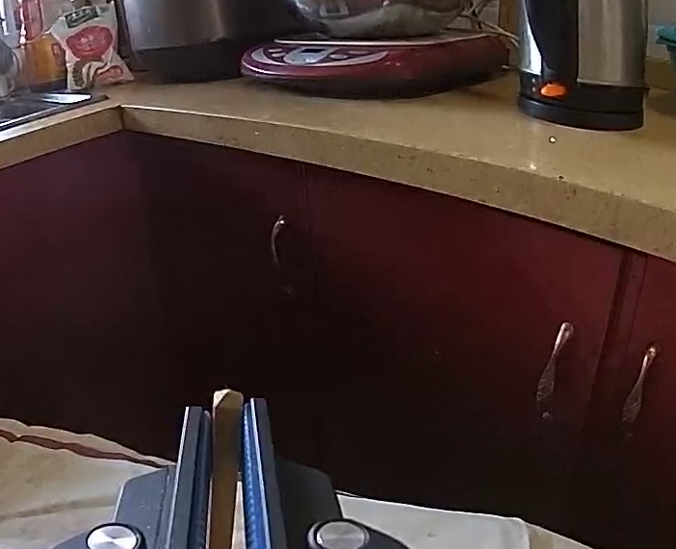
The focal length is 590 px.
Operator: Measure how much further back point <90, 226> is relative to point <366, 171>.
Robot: ~10.9 inches
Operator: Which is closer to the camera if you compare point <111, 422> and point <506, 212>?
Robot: point <506, 212>
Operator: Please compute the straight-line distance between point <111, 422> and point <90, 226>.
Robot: ~14.2 inches
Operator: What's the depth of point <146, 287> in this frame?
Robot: ~37.1 inches
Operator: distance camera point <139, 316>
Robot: ~37.2 inches
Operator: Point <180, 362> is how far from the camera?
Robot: ~39.0 inches
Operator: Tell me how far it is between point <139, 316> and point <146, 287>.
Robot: ~2.0 inches
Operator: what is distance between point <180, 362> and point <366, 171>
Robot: ~23.1 inches
